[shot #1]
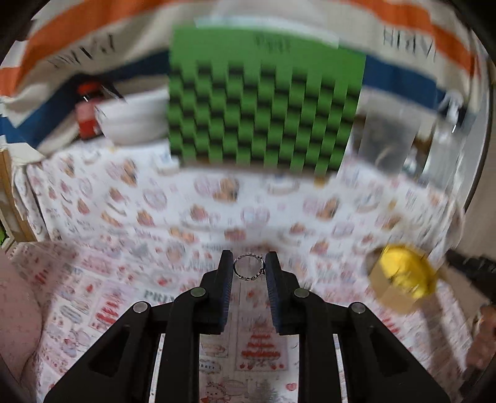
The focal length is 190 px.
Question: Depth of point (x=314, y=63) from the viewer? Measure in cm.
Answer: 11.9 cm

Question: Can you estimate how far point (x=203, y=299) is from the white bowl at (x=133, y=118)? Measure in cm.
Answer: 19.1 cm

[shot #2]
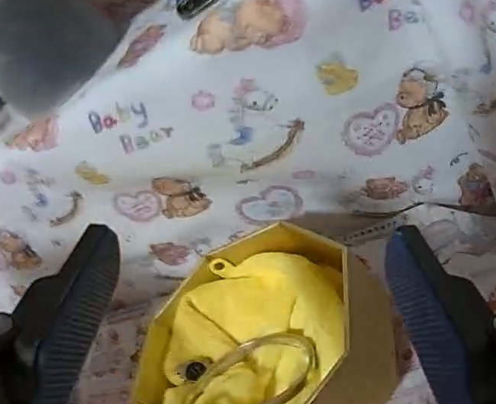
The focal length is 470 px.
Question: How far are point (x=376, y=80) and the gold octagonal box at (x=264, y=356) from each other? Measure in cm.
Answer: 13.5 cm

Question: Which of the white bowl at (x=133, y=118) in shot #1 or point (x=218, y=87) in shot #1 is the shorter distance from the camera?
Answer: point (x=218, y=87) in shot #1

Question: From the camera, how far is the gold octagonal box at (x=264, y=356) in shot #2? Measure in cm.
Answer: 21.2 cm

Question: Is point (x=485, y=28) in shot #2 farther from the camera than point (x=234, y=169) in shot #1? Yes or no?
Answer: no

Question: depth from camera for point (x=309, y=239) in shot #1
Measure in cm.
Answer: 26.2 cm

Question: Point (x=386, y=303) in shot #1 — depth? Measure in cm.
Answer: 19.0 cm

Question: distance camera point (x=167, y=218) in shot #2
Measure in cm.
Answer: 25.9 cm

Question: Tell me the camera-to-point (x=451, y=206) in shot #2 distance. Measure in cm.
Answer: 24.2 cm

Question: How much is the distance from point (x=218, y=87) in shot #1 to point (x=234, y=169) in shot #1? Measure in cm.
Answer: 9.1 cm

